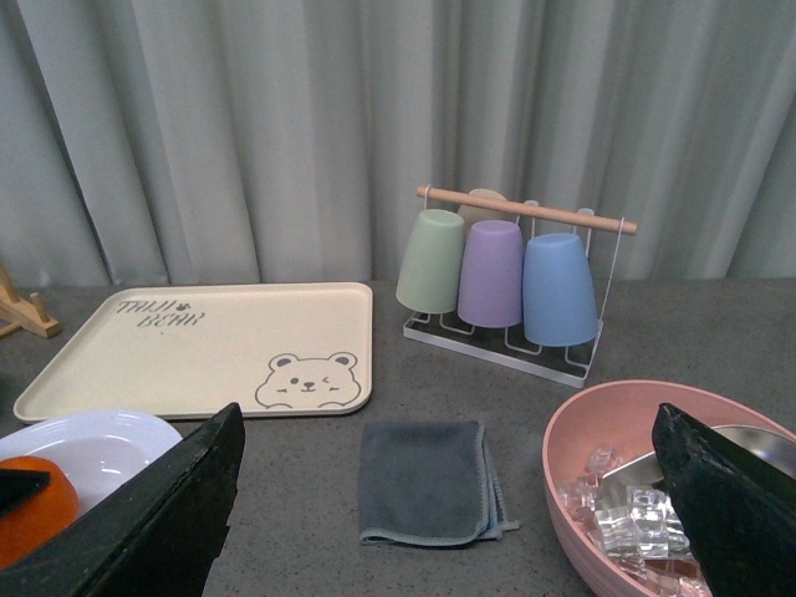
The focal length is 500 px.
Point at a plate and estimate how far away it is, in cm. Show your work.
Location: (275, 348)
Edges: (56, 356), (370, 347)
Size in pixels = √((370 - 56)² + (356 - 347)²) = 314 px
Real size ≈ 38.5 cm
Depth = focal length × real size / size in pixels = 500 × 38.5 / 314 = 61.3 cm
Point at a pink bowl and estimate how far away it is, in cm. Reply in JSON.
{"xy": [612, 413], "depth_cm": 42.1}
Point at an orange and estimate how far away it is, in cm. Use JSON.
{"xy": [47, 513], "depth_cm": 36.3}
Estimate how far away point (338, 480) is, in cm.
45.0
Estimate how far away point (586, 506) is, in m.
0.378
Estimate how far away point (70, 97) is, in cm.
61.2
